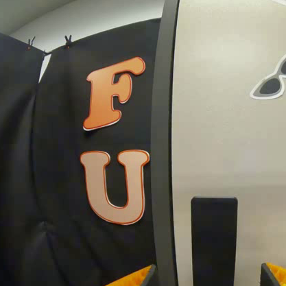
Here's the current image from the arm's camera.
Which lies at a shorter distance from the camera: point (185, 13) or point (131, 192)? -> point (185, 13)
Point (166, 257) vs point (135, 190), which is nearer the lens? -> point (166, 257)
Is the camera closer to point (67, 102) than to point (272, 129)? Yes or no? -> no
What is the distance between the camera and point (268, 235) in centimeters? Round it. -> 14
